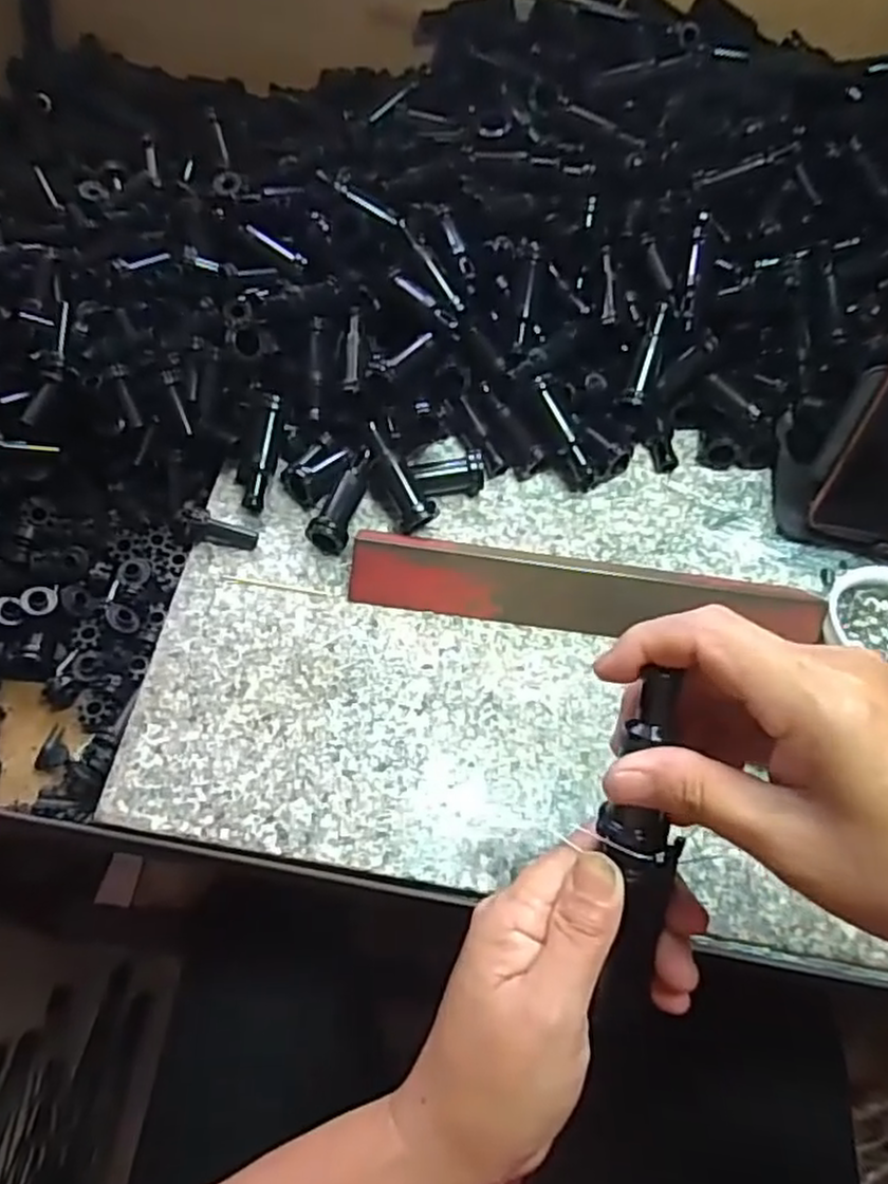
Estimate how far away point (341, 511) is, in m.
0.433
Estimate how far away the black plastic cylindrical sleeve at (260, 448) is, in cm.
44.9
